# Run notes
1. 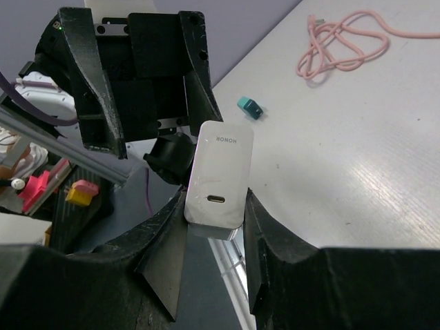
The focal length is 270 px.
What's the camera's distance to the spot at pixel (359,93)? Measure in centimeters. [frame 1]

46.0 cm

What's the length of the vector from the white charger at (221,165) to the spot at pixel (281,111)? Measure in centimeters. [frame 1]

46.1 cm

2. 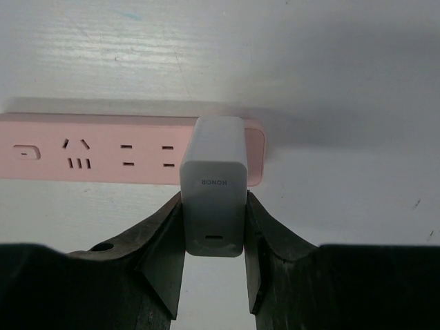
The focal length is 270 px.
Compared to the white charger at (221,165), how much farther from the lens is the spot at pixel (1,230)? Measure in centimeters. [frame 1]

147.8 cm

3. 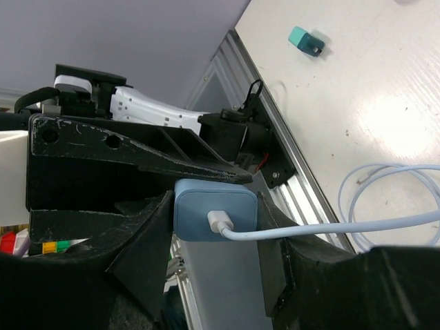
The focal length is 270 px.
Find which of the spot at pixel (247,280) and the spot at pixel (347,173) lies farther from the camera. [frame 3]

The spot at pixel (247,280)

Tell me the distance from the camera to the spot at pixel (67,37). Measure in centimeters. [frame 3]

55.3 cm

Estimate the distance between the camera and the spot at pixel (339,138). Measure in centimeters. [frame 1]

44.3 cm

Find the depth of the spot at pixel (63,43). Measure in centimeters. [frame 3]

56.2 cm

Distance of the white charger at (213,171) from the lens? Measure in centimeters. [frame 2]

11.7 cm

